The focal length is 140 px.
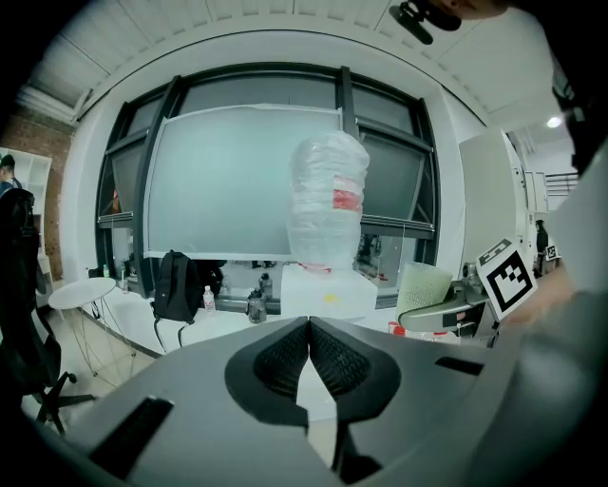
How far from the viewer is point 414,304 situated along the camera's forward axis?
168 mm

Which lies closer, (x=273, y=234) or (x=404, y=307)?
(x=404, y=307)

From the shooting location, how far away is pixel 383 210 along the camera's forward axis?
3.713ft

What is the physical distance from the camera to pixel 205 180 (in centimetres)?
90.2

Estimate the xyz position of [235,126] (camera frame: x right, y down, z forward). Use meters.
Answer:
(-0.552, -0.924, 0.876)

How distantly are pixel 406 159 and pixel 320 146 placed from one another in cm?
126.2

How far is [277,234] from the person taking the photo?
1.004 metres

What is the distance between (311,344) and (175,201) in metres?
1.373

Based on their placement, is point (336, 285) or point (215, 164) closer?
point (336, 285)

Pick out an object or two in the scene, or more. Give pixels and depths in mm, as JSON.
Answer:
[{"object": "backpack", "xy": [175, 284], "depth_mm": 751}]

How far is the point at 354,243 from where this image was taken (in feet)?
1.421

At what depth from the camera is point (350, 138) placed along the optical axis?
1.243 feet

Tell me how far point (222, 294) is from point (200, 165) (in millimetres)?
1076

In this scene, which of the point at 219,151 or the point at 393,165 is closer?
the point at 219,151

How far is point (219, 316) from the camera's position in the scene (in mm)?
873

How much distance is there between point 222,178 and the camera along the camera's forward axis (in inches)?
36.06

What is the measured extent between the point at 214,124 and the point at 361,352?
151.8cm

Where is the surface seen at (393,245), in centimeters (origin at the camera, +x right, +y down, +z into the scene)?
(101.8, 1.8, 150.2)
